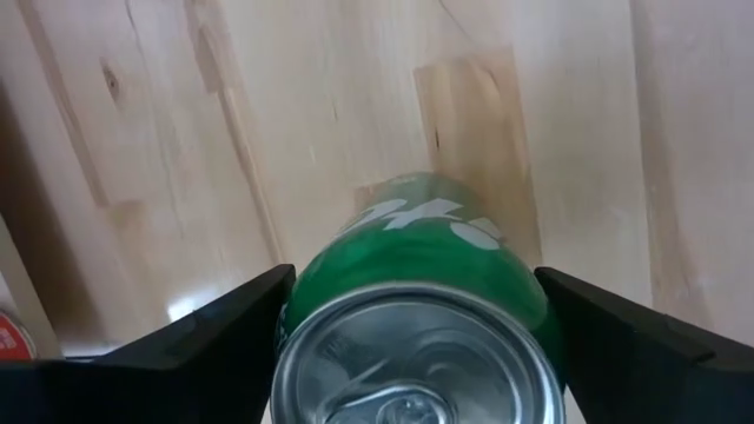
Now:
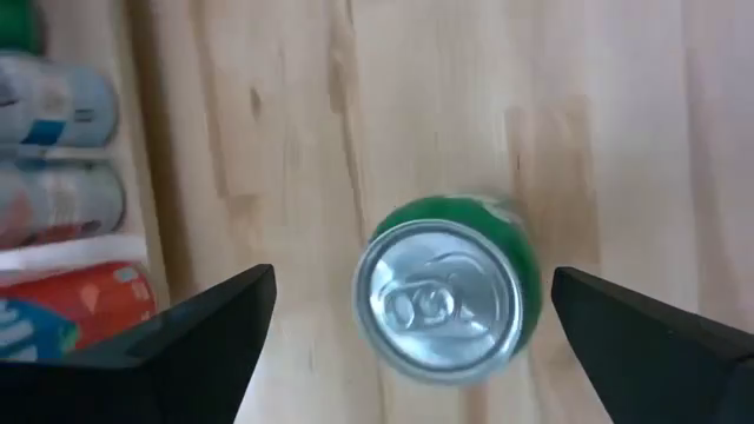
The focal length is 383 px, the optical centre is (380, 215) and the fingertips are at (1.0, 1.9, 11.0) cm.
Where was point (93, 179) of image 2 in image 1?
out of view
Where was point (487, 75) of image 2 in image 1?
[388, 28]
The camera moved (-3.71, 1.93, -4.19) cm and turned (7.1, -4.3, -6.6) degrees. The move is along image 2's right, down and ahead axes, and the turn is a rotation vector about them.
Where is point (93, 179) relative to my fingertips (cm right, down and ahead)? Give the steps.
Match in image 1: out of view, so can't triangulate
Depth ≈ 25.3 cm
Right of the camera ≈ -19.2 cm
Down from the camera ≈ -2.4 cm
From the fingertips = (right, down, depth) - fingertips = (-19.2, -2.4, 25.3) - (1.0, 1.9, 11.0) = (-20.2, -4.3, 14.3) cm
Would closing now pinch that exact spot? no
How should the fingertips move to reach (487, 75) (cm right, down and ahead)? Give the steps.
Match in image 1: (388, 28)
Lens distortion: small
Corrected for the turn = (388, 28) rotated by (-7.1, 4.3, 6.6) degrees = (434, 86)
Shift in x = 434 - 487 = -53 px
Pixels from centre = 434 - 380 = 54 px
Depth = (focal length · move right - pixels from centre · move ahead) / shift = (383 · (-3.71) - 54 · (-4.19)) / (-53) = (-1420.93 - (-226.26)) / (-53) = -1194.67 / (-53) = 22.5 cm
Right of the camera = (x - centre x) · depth / focal length = (487 - 380) · 22.5 / 383 = 6.3 cm
Down from the camera = (y - centre y) · depth / focal length = (75 - 215) · 22.5 / 383 = -8.2 cm
From the fingertips = (right, down, depth) - fingertips = (6.3, -8.2, 22.5) - (1.0, 1.9, 11.0) = (5.3, -10.1, 11.5) cm
Would closing now pinch that exact spot? no
